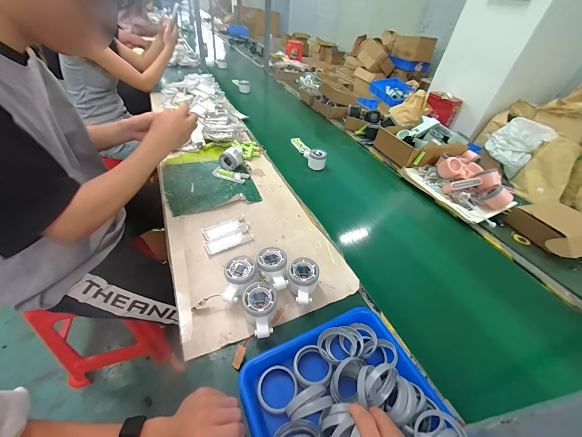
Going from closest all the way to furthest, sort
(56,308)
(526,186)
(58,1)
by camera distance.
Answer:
(58,1), (56,308), (526,186)

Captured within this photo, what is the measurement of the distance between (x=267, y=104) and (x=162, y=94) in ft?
2.640

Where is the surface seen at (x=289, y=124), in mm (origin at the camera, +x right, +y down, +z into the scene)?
(-10, -635, 1674)

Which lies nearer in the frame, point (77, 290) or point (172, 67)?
point (77, 290)

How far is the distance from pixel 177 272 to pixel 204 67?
1.579 m

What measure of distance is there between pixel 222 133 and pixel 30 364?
1.118 meters

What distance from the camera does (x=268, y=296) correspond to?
0.415 m

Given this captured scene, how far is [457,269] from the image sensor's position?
0.693m

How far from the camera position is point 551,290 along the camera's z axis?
0.531 metres

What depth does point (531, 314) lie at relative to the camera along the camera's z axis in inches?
21.88

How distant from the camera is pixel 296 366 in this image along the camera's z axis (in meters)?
0.370

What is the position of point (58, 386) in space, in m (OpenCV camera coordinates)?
(-0.852, 0.616, 0.913)

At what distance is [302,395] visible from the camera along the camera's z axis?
1.042 ft

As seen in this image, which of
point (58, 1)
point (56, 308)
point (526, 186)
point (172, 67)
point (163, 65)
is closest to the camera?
point (58, 1)

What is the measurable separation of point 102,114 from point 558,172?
265.6 cm

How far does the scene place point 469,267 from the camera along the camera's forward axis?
0.669m

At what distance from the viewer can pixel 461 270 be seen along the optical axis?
68.3 centimetres

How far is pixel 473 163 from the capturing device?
2.705ft

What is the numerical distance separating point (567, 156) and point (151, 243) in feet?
7.853

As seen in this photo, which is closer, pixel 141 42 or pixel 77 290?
pixel 77 290

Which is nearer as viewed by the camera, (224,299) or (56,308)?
(224,299)

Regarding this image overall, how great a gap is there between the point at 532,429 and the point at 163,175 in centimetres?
81.3

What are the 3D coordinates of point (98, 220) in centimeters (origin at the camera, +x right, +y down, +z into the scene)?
(-37.2, 0.3, 48.0)
